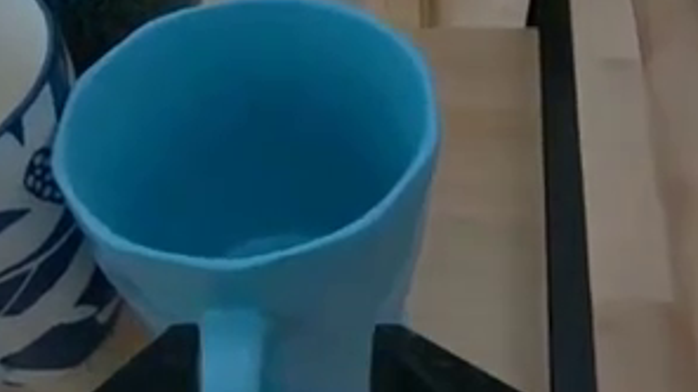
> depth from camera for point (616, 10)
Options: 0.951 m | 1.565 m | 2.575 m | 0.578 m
0.578 m
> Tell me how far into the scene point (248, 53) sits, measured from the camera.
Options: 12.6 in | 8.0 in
8.0 in
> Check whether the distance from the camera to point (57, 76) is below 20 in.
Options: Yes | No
Yes
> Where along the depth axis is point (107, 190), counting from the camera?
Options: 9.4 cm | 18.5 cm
18.5 cm
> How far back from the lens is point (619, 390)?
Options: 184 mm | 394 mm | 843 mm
394 mm
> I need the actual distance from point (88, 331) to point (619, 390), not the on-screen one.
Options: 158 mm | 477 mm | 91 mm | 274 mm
274 mm
